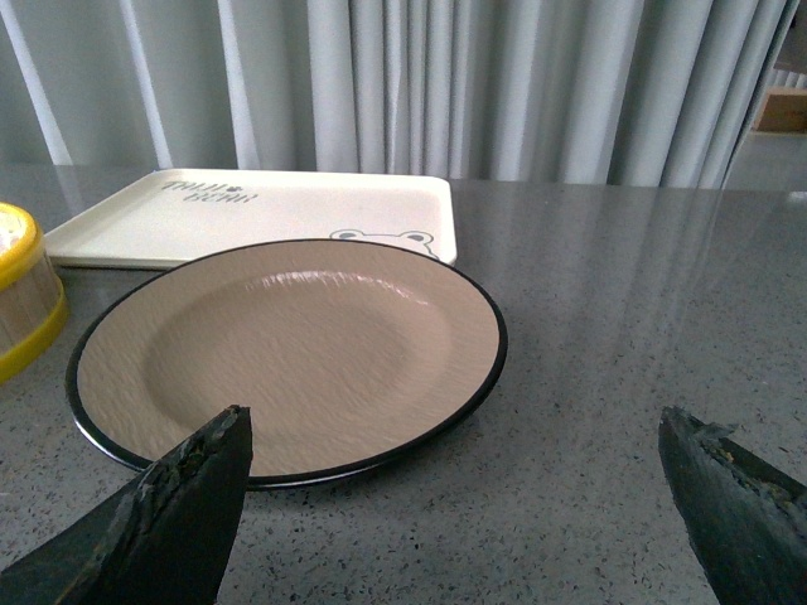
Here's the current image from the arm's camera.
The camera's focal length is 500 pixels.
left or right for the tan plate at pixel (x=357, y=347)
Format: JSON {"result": "left"}
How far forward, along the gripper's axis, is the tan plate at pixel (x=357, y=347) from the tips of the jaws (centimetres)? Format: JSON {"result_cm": 17.9}
